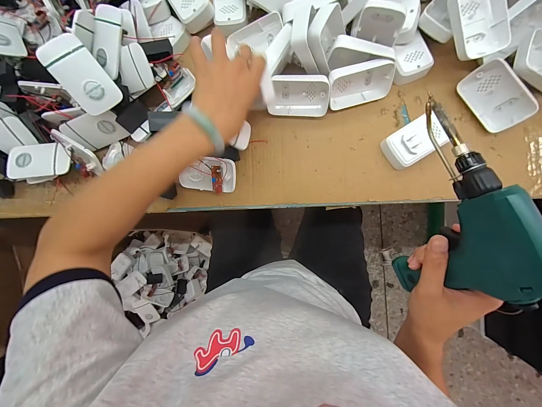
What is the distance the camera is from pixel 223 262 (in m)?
0.610

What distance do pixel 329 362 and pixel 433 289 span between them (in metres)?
0.129

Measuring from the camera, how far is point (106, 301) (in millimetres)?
231

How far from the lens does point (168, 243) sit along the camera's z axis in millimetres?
826

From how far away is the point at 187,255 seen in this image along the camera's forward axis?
34.13 inches

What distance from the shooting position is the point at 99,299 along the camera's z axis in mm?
225

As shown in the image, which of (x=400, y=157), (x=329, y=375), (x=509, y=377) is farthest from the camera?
(x=509, y=377)

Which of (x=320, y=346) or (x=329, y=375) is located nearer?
(x=329, y=375)

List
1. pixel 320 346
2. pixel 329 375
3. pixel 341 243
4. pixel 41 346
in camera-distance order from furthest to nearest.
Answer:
pixel 341 243
pixel 320 346
pixel 329 375
pixel 41 346

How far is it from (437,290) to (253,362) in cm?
19.7

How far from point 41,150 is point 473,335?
5.190 feet

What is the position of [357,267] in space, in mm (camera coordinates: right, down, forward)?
(211, 154, 581)

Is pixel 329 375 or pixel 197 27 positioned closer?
pixel 329 375

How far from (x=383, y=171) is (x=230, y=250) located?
40.2 centimetres

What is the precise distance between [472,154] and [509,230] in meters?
0.067

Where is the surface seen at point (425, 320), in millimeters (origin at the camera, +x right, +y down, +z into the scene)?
(170, 128, 261)

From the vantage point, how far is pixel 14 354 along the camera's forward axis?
0.191m

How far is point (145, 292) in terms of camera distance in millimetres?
786

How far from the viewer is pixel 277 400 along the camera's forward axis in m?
0.193

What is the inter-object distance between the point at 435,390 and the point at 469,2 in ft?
1.597

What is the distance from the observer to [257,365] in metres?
0.218

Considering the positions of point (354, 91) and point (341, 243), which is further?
point (341, 243)

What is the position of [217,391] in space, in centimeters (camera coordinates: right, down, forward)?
(-4.3, 14.9, 19.0)
